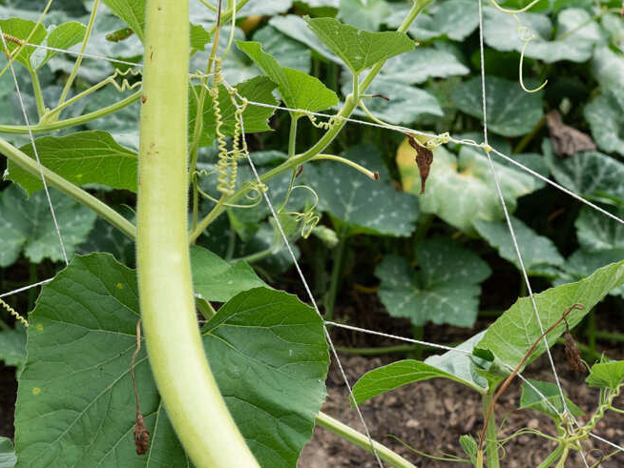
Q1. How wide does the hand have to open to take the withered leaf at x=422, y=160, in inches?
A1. Roughly 0.8 inches

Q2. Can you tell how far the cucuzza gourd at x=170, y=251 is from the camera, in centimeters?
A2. Roughly 103.6 centimeters

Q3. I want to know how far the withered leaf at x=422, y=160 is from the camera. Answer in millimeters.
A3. Roughly 1371 millimeters

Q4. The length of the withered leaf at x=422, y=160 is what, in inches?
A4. Roughly 2.5 inches

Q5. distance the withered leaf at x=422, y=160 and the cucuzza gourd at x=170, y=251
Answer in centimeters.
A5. Roughly 42.8 centimeters

